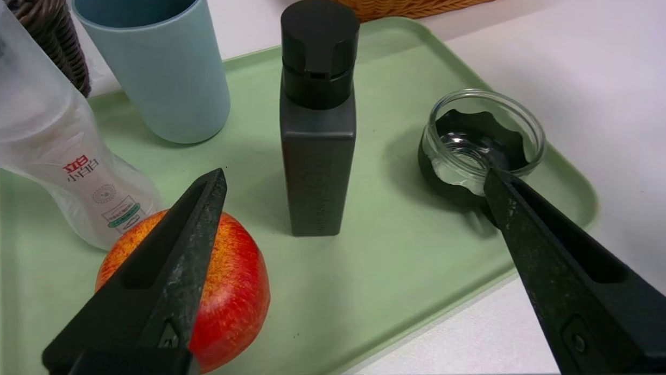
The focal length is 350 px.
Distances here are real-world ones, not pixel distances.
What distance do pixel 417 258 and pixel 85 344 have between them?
0.201 m

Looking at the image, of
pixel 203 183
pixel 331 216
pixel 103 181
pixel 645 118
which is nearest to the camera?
pixel 203 183

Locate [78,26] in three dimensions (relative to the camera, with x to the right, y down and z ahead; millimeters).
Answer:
(-259, -163, 344)

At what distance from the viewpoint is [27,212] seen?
0.238m

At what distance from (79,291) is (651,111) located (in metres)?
0.485

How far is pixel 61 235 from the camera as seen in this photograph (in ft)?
0.756

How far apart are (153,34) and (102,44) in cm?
3.3

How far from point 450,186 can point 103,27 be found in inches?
8.85

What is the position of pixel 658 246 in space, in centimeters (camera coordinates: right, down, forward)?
(23.1, 4.2, 24.9)

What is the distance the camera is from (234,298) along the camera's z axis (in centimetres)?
15.2

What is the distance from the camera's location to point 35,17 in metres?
0.201

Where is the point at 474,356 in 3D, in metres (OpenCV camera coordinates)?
(0.083, 0.099, 0.204)

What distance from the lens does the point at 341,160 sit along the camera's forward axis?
168mm

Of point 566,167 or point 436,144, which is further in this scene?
point 566,167

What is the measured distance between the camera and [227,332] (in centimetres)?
15.0

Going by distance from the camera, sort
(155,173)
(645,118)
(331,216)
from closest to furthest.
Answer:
1. (331,216)
2. (155,173)
3. (645,118)

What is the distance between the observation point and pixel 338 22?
144 millimetres

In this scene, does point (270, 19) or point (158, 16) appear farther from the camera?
point (270, 19)

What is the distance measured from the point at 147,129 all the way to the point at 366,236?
201 millimetres

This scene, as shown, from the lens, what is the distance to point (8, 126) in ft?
0.421

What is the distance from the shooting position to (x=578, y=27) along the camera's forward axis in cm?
39.1

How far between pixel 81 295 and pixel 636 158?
42.8 cm

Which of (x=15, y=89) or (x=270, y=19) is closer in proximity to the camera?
(x=15, y=89)
